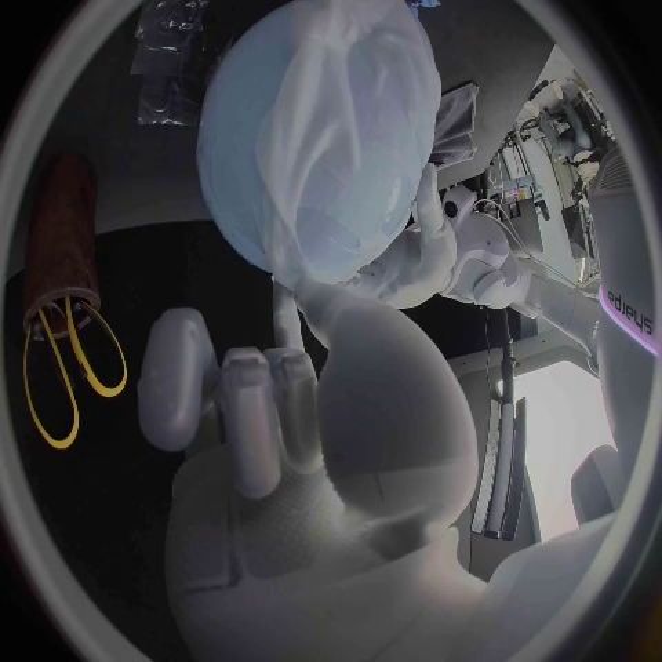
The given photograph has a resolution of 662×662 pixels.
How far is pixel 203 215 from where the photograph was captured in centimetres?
25.0

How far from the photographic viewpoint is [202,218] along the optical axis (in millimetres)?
254
